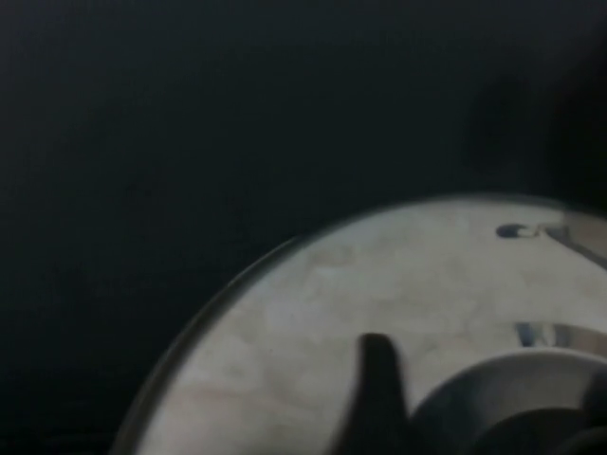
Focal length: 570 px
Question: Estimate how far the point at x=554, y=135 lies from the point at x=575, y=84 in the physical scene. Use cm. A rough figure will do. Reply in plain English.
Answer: It comes to 3 cm.

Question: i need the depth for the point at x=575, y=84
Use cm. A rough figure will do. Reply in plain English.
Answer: Roughly 25 cm from the viewpoint.

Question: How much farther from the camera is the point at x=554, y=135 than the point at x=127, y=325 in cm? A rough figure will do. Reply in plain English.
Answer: That's about 4 cm.

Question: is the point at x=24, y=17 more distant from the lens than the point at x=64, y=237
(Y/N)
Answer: Y

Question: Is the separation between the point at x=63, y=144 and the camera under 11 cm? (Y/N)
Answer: N

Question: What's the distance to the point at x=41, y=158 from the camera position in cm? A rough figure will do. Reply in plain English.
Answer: 23 cm from the camera.

